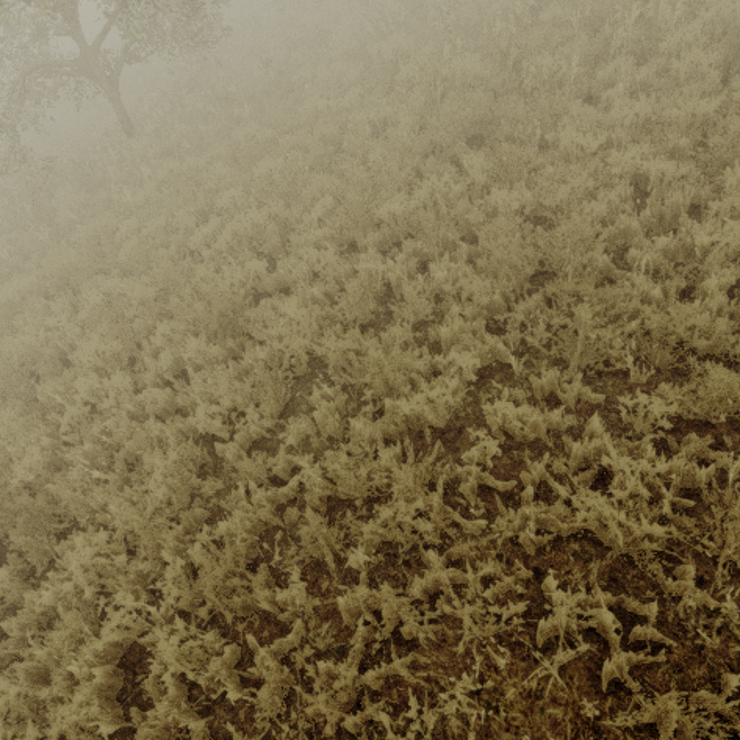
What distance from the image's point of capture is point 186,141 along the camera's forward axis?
10215mm

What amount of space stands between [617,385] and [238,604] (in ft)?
12.3

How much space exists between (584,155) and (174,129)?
905cm

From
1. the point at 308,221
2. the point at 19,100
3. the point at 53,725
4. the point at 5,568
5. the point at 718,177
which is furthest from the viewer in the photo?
the point at 19,100

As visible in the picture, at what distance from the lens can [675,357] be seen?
4.66 meters

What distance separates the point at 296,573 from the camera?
3955 mm

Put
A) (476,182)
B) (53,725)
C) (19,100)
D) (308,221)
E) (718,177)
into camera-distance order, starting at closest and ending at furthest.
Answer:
(53,725) → (718,177) → (476,182) → (308,221) → (19,100)

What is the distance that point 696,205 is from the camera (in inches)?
228

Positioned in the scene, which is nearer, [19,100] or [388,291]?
[388,291]

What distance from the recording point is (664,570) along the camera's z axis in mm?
3630

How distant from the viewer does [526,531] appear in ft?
12.0

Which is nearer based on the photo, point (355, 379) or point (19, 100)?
point (355, 379)

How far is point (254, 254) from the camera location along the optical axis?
755 centimetres

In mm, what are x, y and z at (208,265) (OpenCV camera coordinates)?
(-2365, -1528, 7101)

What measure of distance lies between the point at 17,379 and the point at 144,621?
4.76 metres

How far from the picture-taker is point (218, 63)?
43.1 feet

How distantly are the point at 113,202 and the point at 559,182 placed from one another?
8.51m

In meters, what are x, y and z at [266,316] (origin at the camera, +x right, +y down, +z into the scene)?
(-1.23, -0.62, 5.77)

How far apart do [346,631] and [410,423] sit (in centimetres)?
188

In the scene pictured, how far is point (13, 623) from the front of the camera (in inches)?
173

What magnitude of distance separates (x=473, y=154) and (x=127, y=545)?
658 cm

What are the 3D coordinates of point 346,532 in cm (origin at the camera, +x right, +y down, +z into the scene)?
(-22, 142, 440)

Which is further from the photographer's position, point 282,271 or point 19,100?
point 19,100
